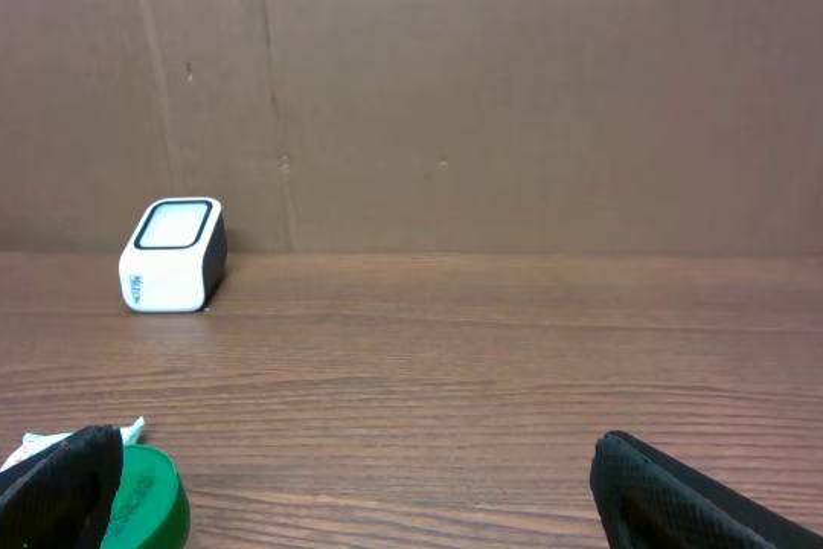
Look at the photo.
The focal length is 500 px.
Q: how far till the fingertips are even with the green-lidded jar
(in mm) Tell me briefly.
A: Looks like 75 mm.
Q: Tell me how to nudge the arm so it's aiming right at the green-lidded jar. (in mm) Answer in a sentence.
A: Shift it 87 mm to the left and 103 mm down.
